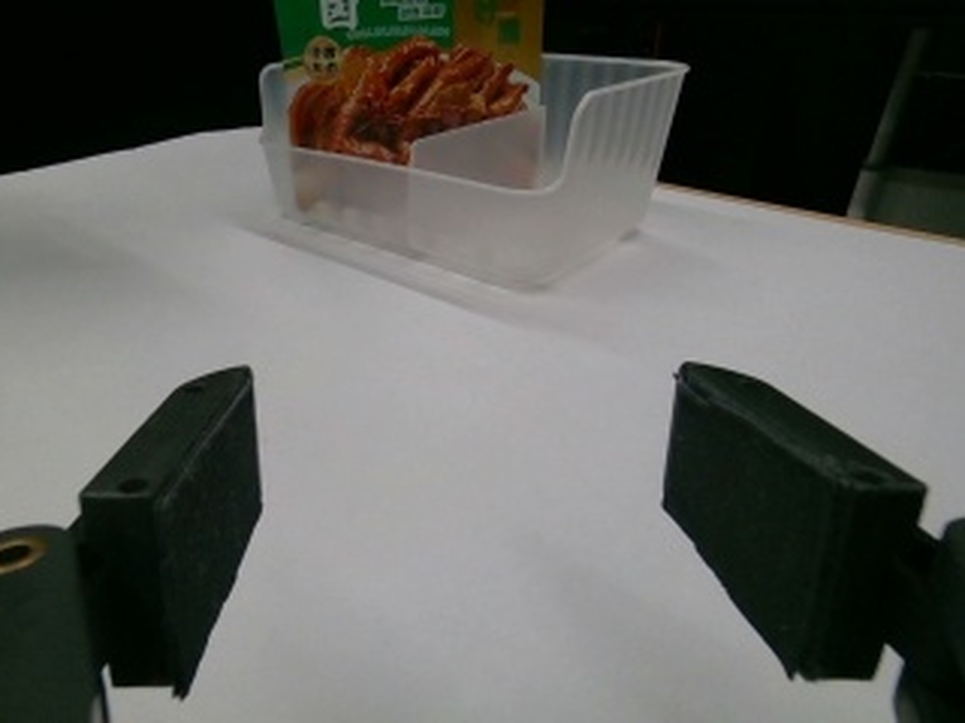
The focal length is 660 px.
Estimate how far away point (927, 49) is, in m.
1.244
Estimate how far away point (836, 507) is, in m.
0.067
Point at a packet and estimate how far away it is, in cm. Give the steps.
Location: (405, 67)
Edge pixels: (287, 82), (535, 82)
Size in the image = 535 - 287 = 248 px
True size ≈ 15.4 cm
Distance from the camera = focal length * true size / size in the image = 660 * 15.4 / 248 = 41.0 cm
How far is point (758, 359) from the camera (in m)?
0.272
